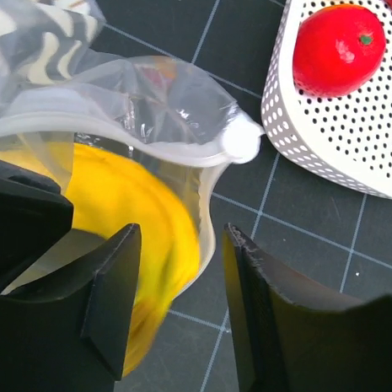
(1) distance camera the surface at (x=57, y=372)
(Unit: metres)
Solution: The surface at (x=57, y=372) sits about 0.062 m away.
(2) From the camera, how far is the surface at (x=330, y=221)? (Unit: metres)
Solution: That's 0.326 m.
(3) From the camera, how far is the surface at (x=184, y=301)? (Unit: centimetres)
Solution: Approximately 28.1 cm.
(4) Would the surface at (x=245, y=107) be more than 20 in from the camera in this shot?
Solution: No.
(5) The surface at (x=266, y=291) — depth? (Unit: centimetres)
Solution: Its depth is about 7.8 cm.
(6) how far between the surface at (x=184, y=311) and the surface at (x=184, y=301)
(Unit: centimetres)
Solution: About 0.8 cm, straight-line.
